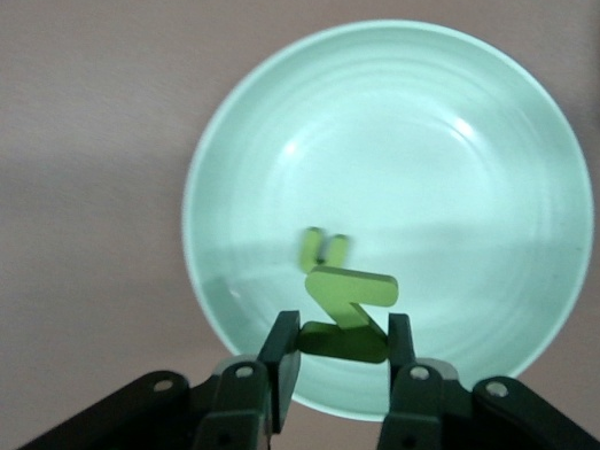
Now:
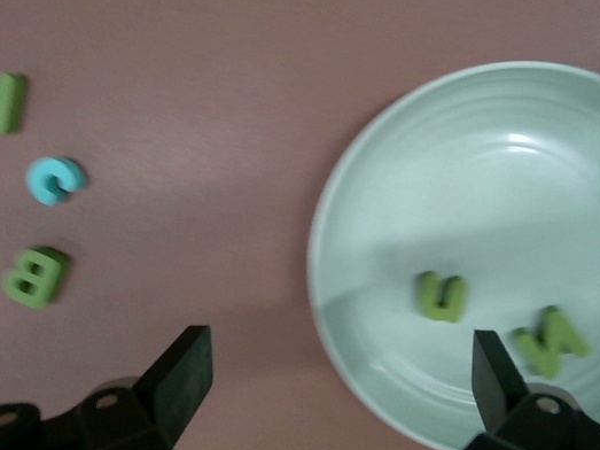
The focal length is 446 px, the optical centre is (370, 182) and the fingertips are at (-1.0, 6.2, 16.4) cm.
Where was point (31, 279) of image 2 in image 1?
out of view
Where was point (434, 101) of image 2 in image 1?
[328, 54]
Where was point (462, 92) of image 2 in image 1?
[359, 49]
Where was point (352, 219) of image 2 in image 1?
[237, 168]
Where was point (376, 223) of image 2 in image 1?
[264, 174]
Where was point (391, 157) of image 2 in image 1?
[283, 109]
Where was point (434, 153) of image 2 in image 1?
[329, 109]
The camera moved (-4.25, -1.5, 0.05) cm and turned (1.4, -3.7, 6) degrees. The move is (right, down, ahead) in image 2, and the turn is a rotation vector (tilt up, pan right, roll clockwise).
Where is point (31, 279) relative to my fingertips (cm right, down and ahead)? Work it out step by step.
Same point in image 1: out of view, so can't triangulate
Depth by eye ≈ 23.9 cm
Right of the camera ≈ -18.4 cm
Down from the camera ≈ 5.2 cm
Offset = (right, down, depth) - fingertips = (-18.4, 5.2, 23.9) - (-1.0, 6.2, 16.4) = (-17.4, -1.0, 7.5) cm
Between the fingers? no
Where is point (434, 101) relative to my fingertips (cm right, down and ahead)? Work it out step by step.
Same point in image 1: (328, 54)
Lens distortion: small
With the camera's turn undone = (328, 54) rotated by (-1.4, 3.7, -6) degrees = (345, 70)
Shift in x = 345 - 434 = -89 px
Pixels from centre = 345 - 370 = -25 px
Depth = (focal length * move right - pixels from centre * move ahead) / shift = (446 * (-4.25) - (-25) * 0.05) / (-89) = (-1895.5 - (-1.25)) / (-89) = -1894.25 / (-89) = 21.3 cm
Right of the camera = (x - centre x) * depth / focal length = (434 - 370) * 21.3 / 446 = 3.1 cm
Down from the camera = (y - centre y) * depth / focal length = (101 - 182) * 21.3 / 446 = -3.9 cm
Offset = (right, down, depth) - fingertips = (3.1, -3.9, 21.3) - (-1.0, 6.2, 16.4) = (4.1, -10.1, 4.9) cm
Between the fingers? no
